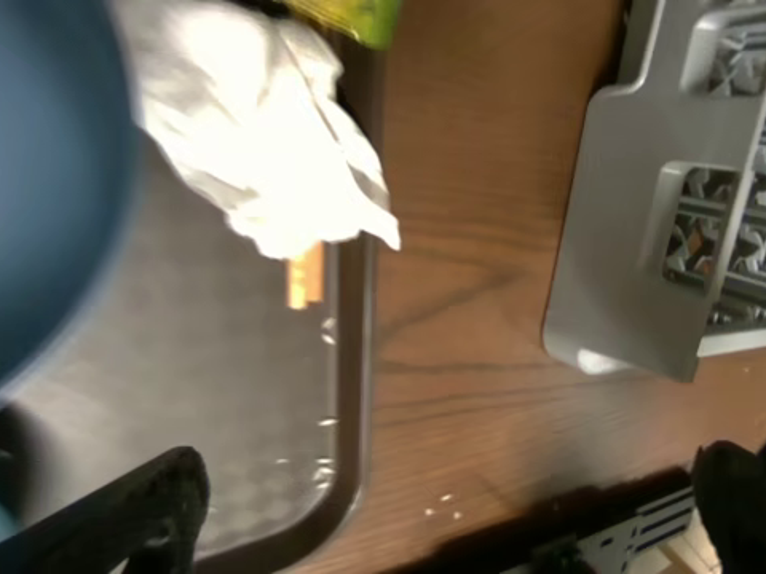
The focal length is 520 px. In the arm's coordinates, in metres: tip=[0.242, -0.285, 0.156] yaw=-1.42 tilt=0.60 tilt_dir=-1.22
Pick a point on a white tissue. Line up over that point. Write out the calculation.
White tissue: at (262, 142)
Spot straight below the gripper: (240, 258)
Offset right in the image ≈ 0.008 m
Offset up in the image ≈ 0.049 m
Image right, in the arm's axes = (cos(yaw), sin(yaw)) = (cos(-1.42), sin(-1.42)) = (0.150, -0.989)
Image up, in the arm's axes = (-sin(yaw), cos(yaw)) = (0.989, 0.150)
Move = offset right · image right + offset up · image up = 0.008 · (0.150, -0.989) + 0.049 · (0.989, 0.150) = (0.050, -0.001) m
Target = tip + move = (0.242, -0.285) + (0.050, -0.001) = (0.292, -0.286) m
Distance to move = √(0.050² + (-0.001)²) = 0.050 m
Already lined up (within 0.02 m)? 0.050 ≥ 0.02, so no
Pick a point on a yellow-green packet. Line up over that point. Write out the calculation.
Yellow-green packet: at (369, 29)
Spot straight below the gripper: (240, 258)
Offset right in the image ≈ 0.051 m
Offset up in the image ≈ 0.089 m
Image right, in the arm's axes = (cos(yaw), sin(yaw)) = (cos(-1.42), sin(-1.42)) = (0.150, -0.989)
Image up, in the arm's axes = (-sin(yaw), cos(yaw)) = (0.989, 0.150)
Move = offset right · image right + offset up · image up = 0.051 · (0.150, -0.989) + 0.089 · (0.989, 0.150) = (0.096, -0.037) m
Target = tip + move = (0.242, -0.285) + (0.096, -0.037) = (0.338, -0.322) m
Distance to move = √(0.096² + (-0.037)²) = 0.103 m
Already lined up (within 0.02 m)? 0.103 ≥ 0.02, so no
